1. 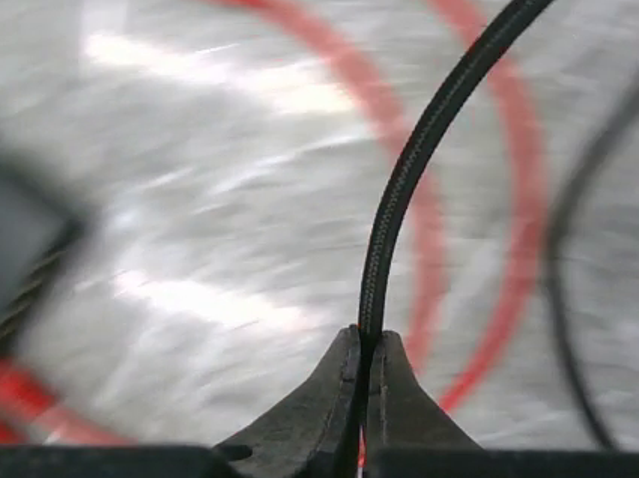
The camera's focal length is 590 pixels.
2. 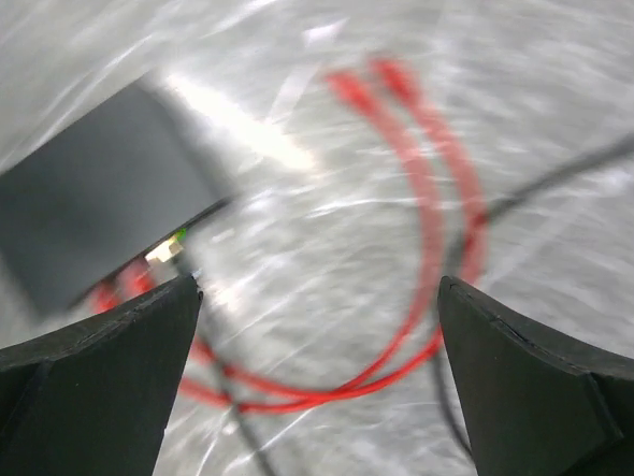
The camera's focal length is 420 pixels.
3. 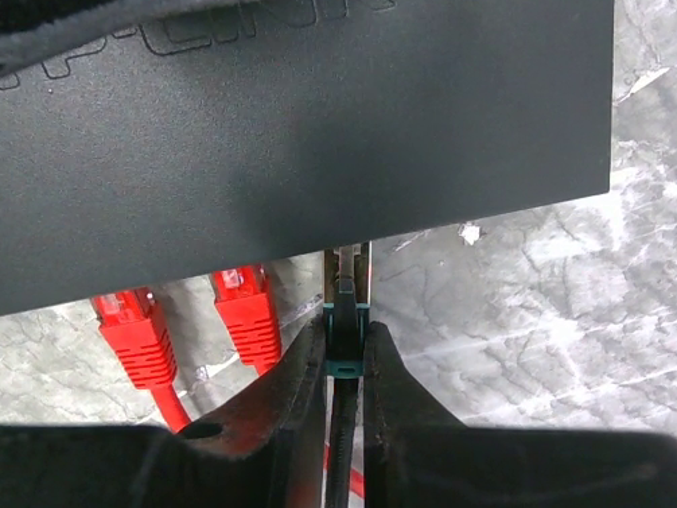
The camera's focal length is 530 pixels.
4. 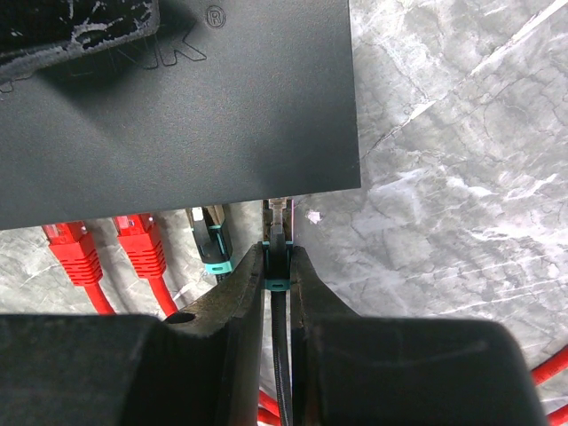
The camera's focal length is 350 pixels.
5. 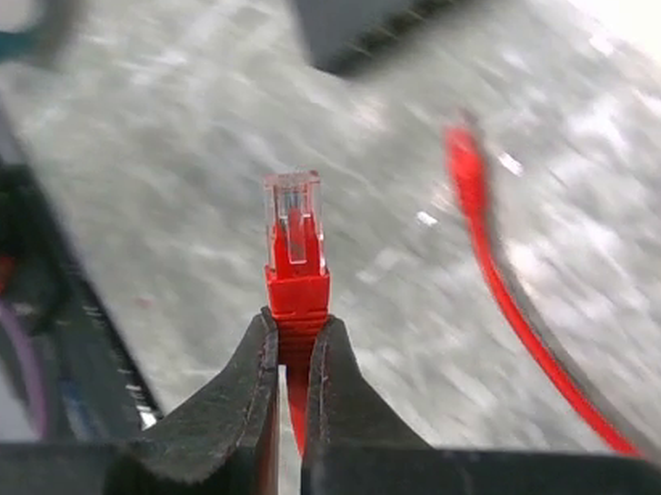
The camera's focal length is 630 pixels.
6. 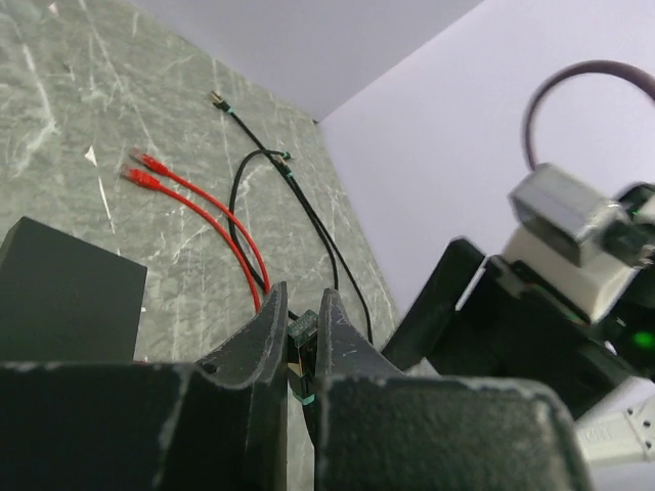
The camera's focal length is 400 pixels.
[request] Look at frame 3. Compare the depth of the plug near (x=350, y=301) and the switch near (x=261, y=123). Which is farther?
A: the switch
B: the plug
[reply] B
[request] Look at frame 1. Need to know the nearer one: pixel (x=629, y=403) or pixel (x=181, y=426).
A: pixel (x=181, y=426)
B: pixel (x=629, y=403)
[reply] B
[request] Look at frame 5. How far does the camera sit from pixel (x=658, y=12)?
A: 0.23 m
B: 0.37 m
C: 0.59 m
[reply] A
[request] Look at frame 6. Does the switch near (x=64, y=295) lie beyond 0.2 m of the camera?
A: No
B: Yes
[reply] B
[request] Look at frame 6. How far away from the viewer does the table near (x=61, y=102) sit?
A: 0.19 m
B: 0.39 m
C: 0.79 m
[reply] B
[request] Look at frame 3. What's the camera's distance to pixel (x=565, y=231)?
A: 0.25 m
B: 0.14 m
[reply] B
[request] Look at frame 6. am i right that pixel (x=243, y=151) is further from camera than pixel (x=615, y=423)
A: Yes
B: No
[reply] A
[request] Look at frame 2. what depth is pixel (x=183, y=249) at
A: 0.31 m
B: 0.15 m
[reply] A
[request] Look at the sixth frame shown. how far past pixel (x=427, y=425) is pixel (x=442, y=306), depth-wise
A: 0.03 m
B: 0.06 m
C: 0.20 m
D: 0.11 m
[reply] C
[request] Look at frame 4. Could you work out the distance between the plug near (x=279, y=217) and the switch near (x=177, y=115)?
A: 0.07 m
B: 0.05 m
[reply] B
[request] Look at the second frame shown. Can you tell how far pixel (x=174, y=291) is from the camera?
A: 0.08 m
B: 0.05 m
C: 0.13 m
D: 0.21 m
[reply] C
